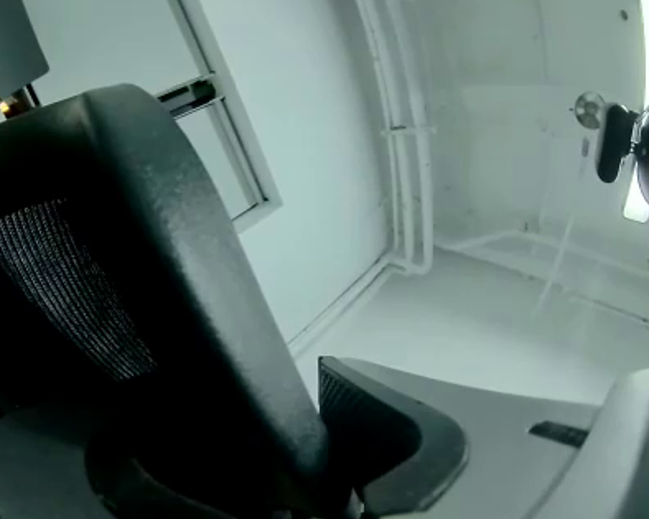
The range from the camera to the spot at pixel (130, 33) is 67 cm.
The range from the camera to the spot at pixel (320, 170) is 159 cm.
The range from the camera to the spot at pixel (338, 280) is 210 cm.
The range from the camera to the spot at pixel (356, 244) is 212 cm.
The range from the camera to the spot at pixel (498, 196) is 216 cm.
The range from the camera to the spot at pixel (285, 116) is 128 cm.
